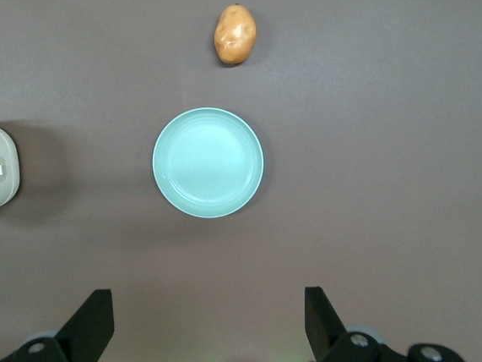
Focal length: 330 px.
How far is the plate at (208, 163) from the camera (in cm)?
59.4
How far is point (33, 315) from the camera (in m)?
0.669
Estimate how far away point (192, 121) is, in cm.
57.7
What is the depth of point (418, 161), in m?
0.593
